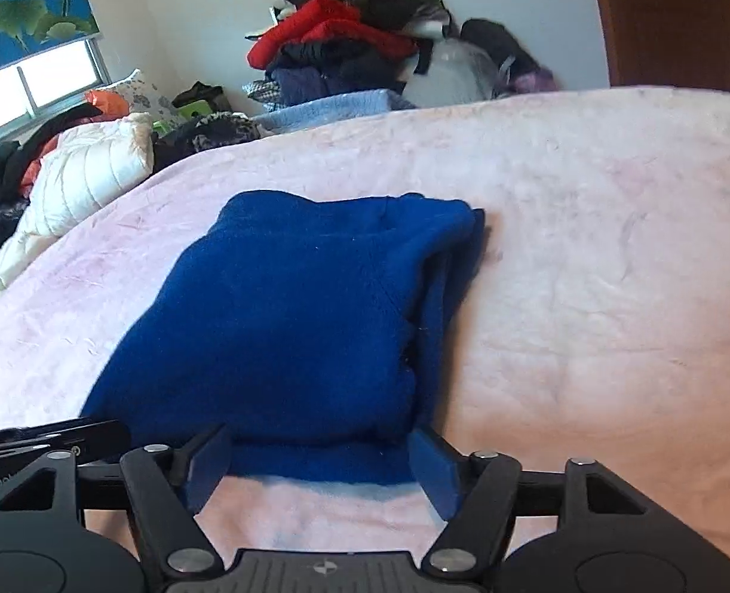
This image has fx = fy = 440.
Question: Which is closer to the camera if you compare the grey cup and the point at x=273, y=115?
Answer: The camera can't see the grey cup from here.

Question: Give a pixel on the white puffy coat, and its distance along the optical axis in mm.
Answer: x=91, y=172, 712 millimeters

